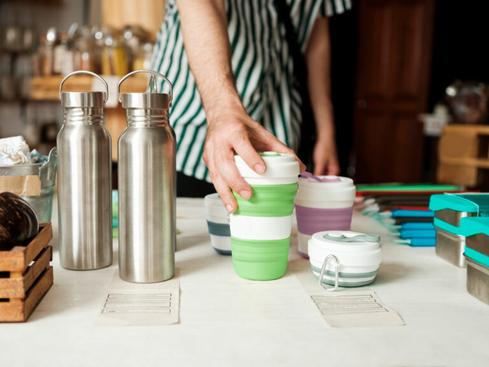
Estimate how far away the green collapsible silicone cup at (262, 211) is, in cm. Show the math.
Endpoints: (268, 151), (257, 280)
True size ~ 18.6 cm
Size in pixels = sqrt((268 - 257)**2 + (280 - 151)**2) = 129 px
Focal length ~ 500 px
Depth = focal length * true size / size in pixels = 500 * 18.6 / 129 = 72.1 cm
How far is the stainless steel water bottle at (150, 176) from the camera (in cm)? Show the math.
Endpoints: (146, 69), (148, 283)
True size ~ 29.9 cm
Size in pixels = sqrt((148 - 146)**2 + (283 - 69)**2) = 214 px
Depth = focal length * true size / size in pixels = 500 * 29.9 / 214 = 69.9 cm
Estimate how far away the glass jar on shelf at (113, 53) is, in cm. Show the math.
Endpoints: (110, 35), (111, 75)
True size ~ 21.7 cm
Size in pixels = sqrt((111 - 110)**2 + (75 - 35)**2) = 40 px
Depth = focal length * true size / size in pixels = 500 * 21.7 / 40 = 271.2 cm
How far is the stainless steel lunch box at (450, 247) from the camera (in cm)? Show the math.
Endpoints: (436, 227), (465, 267)
True size ~ 8.5 cm
Size in pixels = sqrt((465 - 436)**2 + (267 - 227)**2) = 49 px
Depth = focal length * true size / size in pixels = 500 * 8.5 / 49 = 86.7 cm
